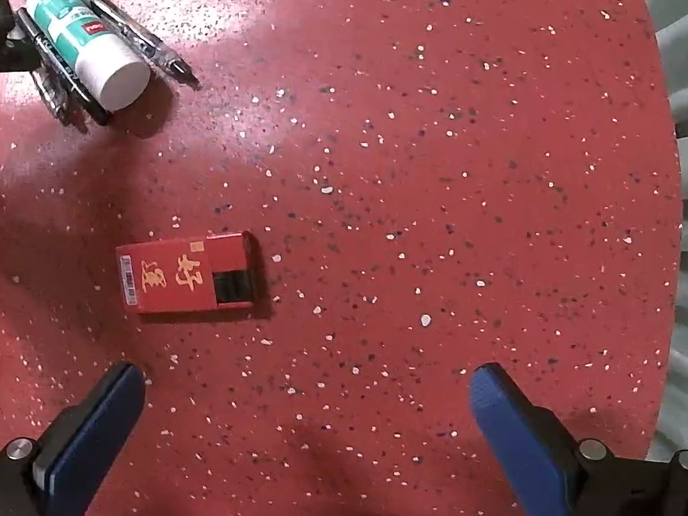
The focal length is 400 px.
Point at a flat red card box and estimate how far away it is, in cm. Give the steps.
Position in the image: (187, 279)
Endpoints: (186, 239), (194, 313)
Span in pixels = sqrt((194 - 186)**2 + (313 - 239)**2) = 74 px
Real span ~ 3.4 cm
Depth = focal length * real span / span in pixels = 400 * 3.4 / 74 = 18.4 cm
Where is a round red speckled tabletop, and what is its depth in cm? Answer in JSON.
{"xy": [430, 102], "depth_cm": 16.4}
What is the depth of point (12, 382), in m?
0.216
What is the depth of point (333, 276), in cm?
17.8
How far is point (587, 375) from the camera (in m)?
0.164
